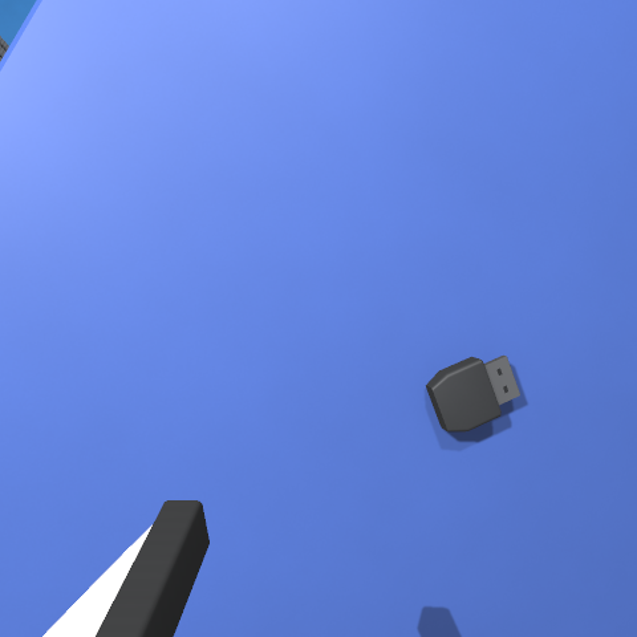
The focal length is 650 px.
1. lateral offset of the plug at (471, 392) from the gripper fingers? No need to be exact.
17 mm to the right
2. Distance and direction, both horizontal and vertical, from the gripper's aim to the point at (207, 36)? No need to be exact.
62 mm to the left / 72 mm up
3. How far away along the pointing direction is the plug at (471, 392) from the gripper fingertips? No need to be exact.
93 mm
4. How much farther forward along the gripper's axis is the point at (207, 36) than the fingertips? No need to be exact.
120 mm
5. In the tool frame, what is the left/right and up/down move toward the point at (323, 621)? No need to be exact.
29 mm to the left / 97 mm down
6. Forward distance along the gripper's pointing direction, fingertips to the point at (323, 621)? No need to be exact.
62 mm
